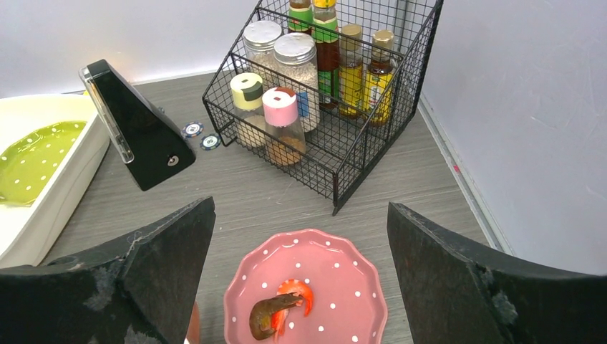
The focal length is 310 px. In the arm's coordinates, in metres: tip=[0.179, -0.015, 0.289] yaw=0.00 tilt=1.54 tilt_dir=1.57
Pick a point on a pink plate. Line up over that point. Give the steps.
Pink plate: pixel (308, 256)
Spot straight below the gripper: (327, 329)
Error right in the image ≈ -0.021 m
Error up in the image ≈ 0.091 m
Image right, in the arm's axes = (cos(yaw), sin(yaw)) = (cos(0.00), sin(0.00)) = (1.000, 0.000)
Image up, in the arm's axes = (-sin(yaw), cos(yaw)) = (0.000, 1.000)
Move = error right * image right + error up * image up = -0.021 * (1.000, 0.000) + 0.091 * (0.000, 1.000) = (-0.021, 0.091) m
New position = tip + move = (0.179, -0.015) + (-0.021, 0.091) = (0.158, 0.076) m
Distance to move = sqrt((-0.021)^2 + 0.091^2) = 0.093 m
Lined up already (within 0.02 m)? 0.093 >= 0.02, so no
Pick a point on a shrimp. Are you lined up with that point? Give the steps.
Shrimp: pixel (293, 287)
Spot straight below the gripper: (327, 329)
Error right in the image ≈ -0.039 m
Error up in the image ≈ 0.046 m
Image right, in the arm's axes = (cos(yaw), sin(yaw)) = (cos(0.00), sin(0.00)) = (1.000, 0.000)
Image up, in the arm's axes = (-sin(yaw), cos(yaw)) = (0.000, 1.000)
Move = error right * image right + error up * image up = -0.039 * (1.000, 0.000) + 0.046 * (0.000, 1.000) = (-0.039, 0.046) m
New position = tip + move = (0.179, -0.015) + (-0.039, 0.046) = (0.140, 0.031) m
Distance to move = sqrt((-0.039)^2 + 0.046^2) = 0.060 m
Lined up (within 0.02 m)? 0.060 >= 0.02, so no
